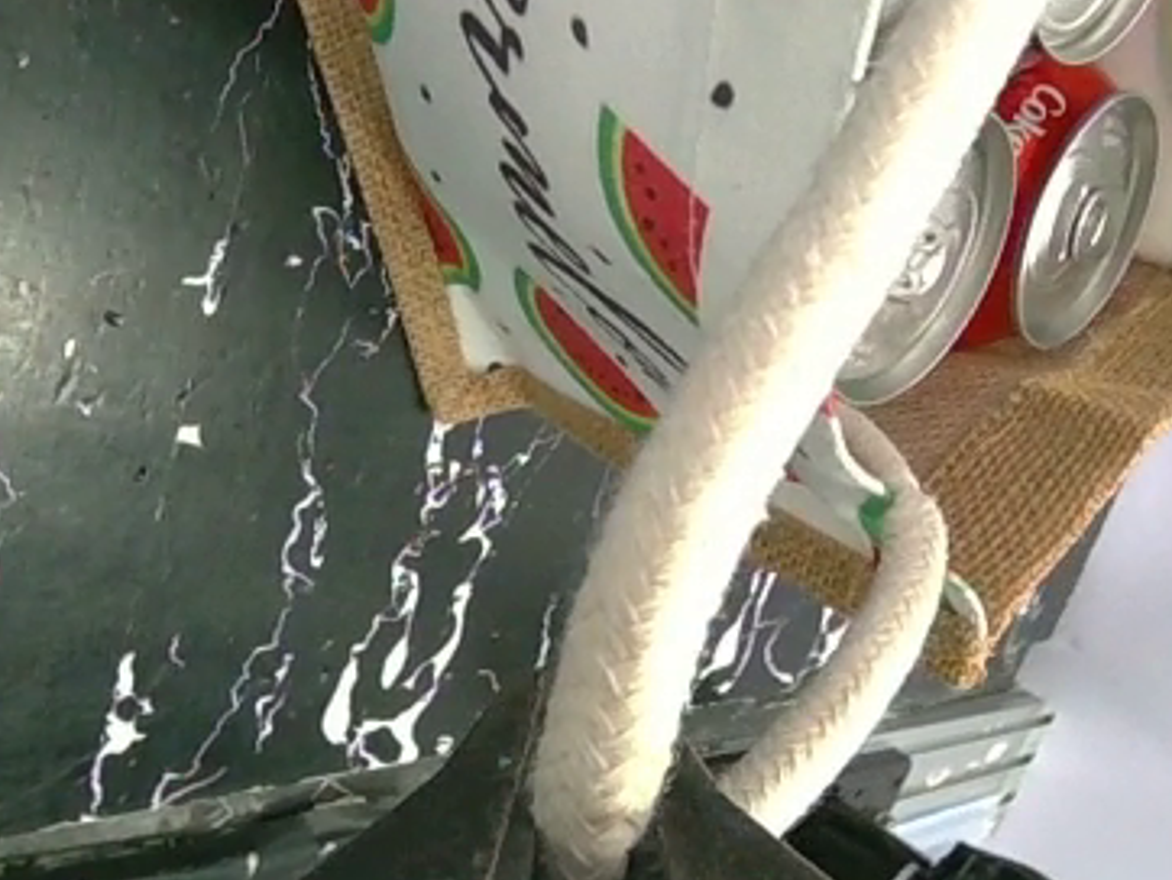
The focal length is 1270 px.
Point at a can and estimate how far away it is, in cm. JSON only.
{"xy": [1082, 137], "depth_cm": 24.3}
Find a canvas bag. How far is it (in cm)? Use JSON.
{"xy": [1024, 438], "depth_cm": 24.8}
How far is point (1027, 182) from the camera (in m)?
0.24
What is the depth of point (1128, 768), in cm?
76.1
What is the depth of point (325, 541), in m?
0.31
